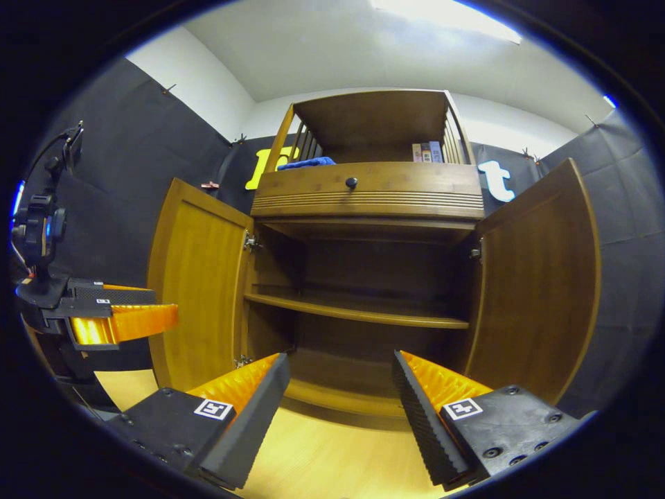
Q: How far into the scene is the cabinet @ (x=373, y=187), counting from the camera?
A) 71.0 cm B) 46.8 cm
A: B) 46.8 cm
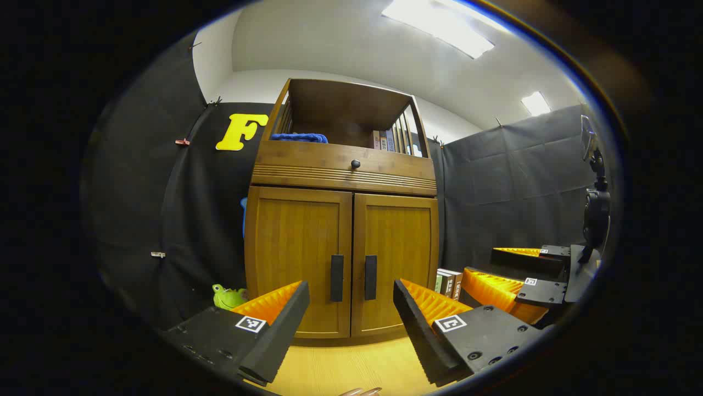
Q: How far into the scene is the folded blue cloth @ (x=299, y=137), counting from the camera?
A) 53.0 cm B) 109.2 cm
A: A) 53.0 cm
